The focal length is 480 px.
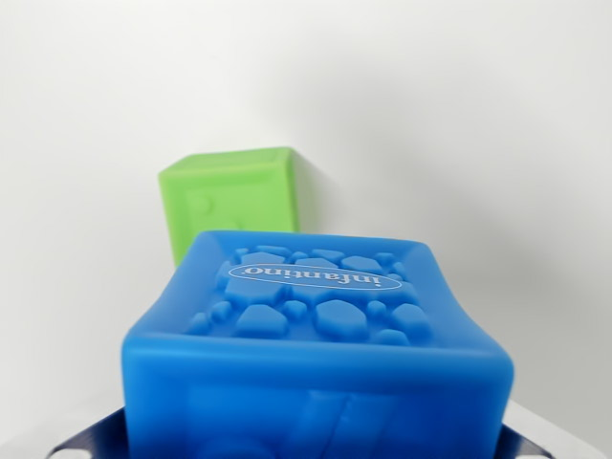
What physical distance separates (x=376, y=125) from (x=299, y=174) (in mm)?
47

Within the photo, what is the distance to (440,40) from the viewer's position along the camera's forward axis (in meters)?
0.239

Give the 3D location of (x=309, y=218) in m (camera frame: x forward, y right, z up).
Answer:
(0.262, -0.002, 0.007)

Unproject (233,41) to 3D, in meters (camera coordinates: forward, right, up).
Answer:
(0.238, -0.039, 0.093)

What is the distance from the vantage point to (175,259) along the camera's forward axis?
8.41 inches

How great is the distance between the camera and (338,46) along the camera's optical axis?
0.784 feet

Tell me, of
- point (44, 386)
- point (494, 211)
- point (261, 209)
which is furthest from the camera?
point (44, 386)

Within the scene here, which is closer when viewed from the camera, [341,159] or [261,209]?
[261,209]

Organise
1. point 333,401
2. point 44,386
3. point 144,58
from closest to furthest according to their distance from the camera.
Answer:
1. point 333,401
2. point 144,58
3. point 44,386

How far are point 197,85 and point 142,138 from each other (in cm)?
4.0

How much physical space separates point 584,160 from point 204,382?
0.251m

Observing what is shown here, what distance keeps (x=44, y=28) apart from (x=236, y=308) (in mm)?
223

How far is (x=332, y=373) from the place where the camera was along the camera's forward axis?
0.069 m

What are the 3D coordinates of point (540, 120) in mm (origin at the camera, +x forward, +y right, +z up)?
(250, 116, 56)

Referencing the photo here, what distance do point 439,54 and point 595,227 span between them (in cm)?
12.7

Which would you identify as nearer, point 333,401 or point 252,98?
point 333,401

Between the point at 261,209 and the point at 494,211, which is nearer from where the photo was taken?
the point at 261,209

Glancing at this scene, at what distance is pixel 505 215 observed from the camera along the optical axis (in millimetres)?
263

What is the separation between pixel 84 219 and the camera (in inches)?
10.26

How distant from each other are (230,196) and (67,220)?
0.364 feet

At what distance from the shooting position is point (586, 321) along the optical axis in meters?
0.281

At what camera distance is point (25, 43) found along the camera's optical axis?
0.236m

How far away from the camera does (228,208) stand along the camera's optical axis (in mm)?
208
